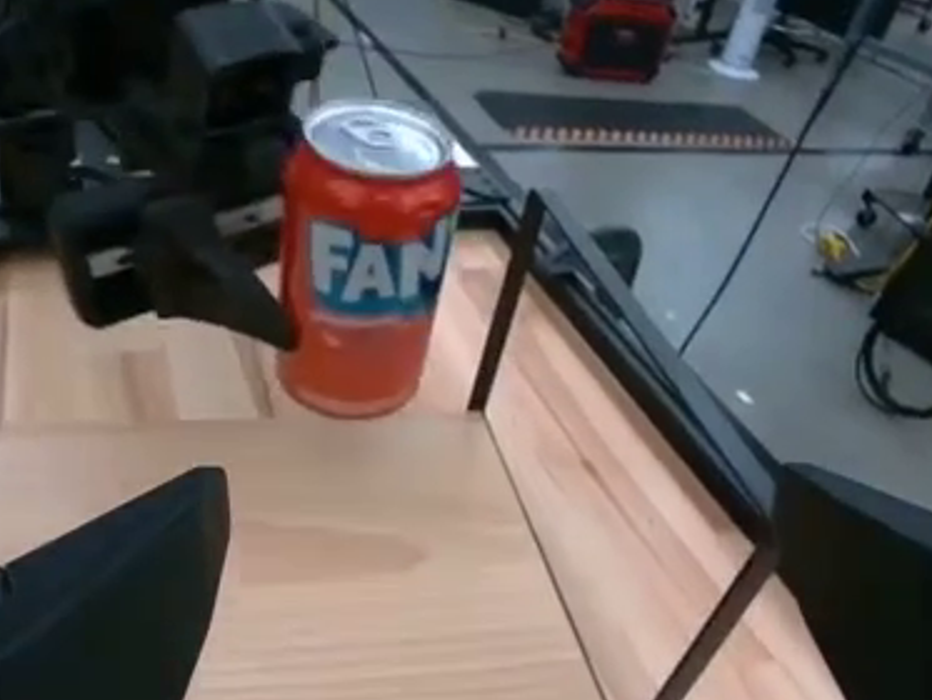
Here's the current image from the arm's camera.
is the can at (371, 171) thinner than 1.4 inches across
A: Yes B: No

B

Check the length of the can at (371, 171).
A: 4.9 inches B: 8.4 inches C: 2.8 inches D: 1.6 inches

A

